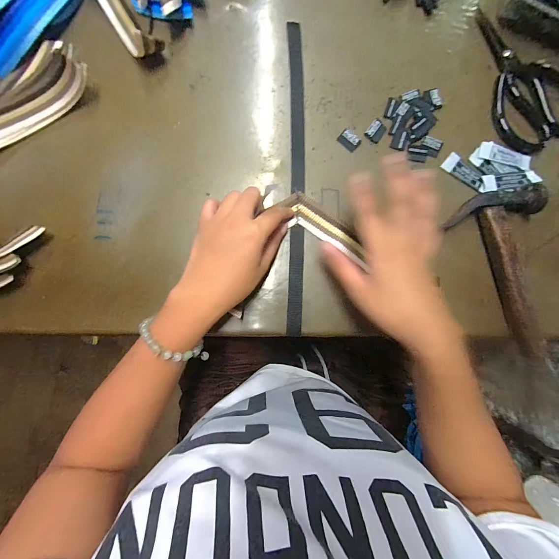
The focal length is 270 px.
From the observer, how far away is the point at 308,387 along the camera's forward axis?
35.3 cm

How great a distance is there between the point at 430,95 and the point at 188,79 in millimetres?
288

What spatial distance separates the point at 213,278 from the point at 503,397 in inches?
25.96

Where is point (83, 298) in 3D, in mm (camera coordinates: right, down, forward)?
(-223, 22, 313)

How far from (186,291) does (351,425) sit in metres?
0.198

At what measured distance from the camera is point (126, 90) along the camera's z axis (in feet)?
1.037

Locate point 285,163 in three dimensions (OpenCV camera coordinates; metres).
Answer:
(0.007, -0.134, 0.319)

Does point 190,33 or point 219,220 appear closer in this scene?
point 219,220

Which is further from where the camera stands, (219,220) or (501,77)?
(501,77)

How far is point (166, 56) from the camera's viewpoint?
322 millimetres

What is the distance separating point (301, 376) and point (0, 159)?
0.438 meters

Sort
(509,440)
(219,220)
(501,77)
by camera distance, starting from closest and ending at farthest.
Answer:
(219,220) < (501,77) < (509,440)

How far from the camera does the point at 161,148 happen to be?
0.312 metres

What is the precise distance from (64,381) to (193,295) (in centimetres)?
21.4

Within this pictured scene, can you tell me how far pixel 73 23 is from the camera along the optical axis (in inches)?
12.46

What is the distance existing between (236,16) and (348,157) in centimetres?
21.9

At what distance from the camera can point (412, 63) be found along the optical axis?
33.7cm

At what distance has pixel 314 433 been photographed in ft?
0.775

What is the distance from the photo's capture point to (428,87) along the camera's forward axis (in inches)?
13.13

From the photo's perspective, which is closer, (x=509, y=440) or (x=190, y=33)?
(x=190, y=33)

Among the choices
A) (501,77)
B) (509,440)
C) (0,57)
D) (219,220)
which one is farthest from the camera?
(509,440)

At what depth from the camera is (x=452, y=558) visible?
0.161 meters

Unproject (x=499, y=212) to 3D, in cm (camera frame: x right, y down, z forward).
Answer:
(24.3, -7.4, 30.3)
